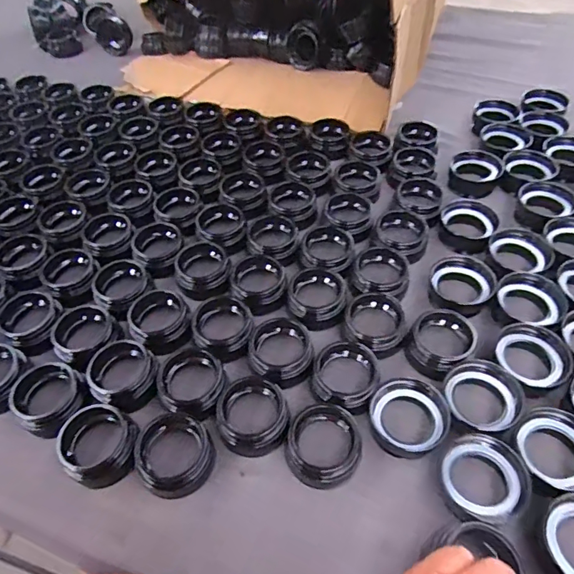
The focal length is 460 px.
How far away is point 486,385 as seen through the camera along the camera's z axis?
0.438m

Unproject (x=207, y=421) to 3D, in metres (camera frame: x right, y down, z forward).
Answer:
(-0.076, 0.128, 0.443)

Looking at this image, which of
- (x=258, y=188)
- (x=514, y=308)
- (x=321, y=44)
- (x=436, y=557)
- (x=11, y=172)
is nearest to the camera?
(x=436, y=557)

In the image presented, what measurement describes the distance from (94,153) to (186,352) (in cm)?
42.8

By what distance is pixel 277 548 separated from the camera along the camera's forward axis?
0.411m

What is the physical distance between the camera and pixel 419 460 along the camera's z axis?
40.3 cm

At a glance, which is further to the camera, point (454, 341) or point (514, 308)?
point (514, 308)

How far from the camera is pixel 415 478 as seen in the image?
1.308 ft

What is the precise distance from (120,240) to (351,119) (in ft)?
1.385

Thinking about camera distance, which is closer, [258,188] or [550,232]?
[550,232]

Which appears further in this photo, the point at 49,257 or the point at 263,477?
the point at 49,257

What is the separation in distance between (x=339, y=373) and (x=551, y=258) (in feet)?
0.906

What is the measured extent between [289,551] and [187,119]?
0.638 meters

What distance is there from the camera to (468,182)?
2.102 ft

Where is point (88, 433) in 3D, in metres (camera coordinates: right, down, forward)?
(-0.180, 0.133, 0.421)

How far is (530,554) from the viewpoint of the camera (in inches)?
14.55

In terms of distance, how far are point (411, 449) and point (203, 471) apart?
0.184 m

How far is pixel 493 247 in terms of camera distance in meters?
0.543

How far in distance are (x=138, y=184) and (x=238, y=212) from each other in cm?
17.2

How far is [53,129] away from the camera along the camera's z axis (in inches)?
30.39

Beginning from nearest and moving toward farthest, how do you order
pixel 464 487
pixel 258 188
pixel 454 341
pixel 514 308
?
pixel 464 487
pixel 454 341
pixel 514 308
pixel 258 188

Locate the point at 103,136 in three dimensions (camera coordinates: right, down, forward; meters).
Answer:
(-0.297, -0.243, 0.751)

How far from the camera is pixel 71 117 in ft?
2.633
